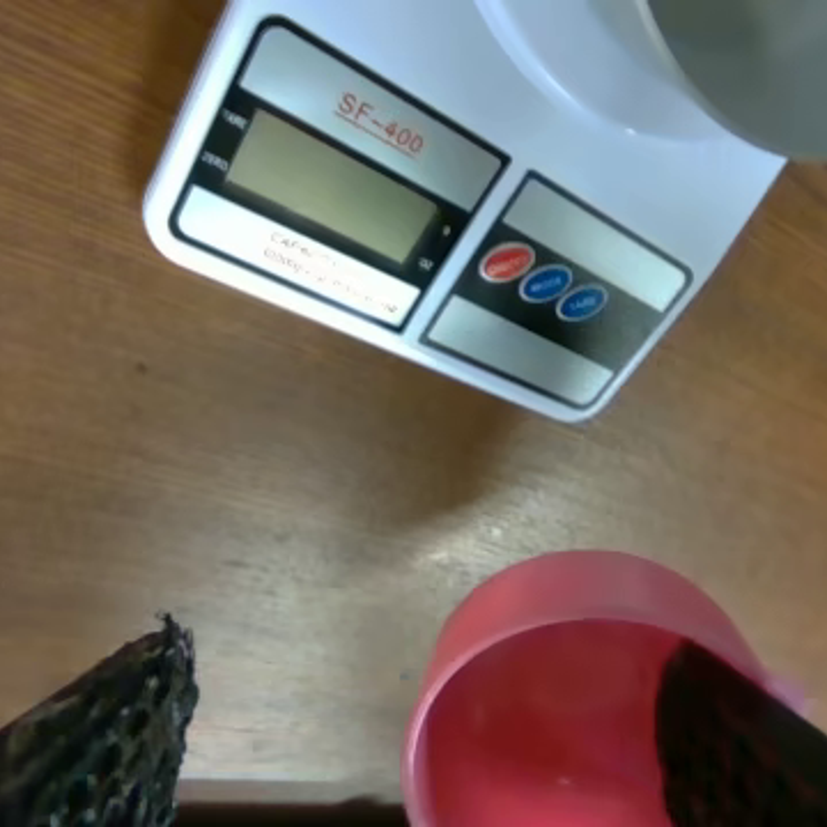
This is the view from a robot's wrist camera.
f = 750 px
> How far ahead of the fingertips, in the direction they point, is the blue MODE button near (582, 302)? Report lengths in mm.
Roughly 142 millimeters.
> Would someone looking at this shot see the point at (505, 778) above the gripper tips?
No.
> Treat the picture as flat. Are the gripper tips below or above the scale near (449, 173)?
The gripper tips appear below the scale near (449, 173) in the picture.
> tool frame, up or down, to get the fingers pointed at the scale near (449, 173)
Shift up.
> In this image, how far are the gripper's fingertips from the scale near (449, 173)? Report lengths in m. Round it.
Estimated at 0.13 meters.
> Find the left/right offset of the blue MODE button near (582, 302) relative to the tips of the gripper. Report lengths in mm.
Probably 43 millimeters to the right.
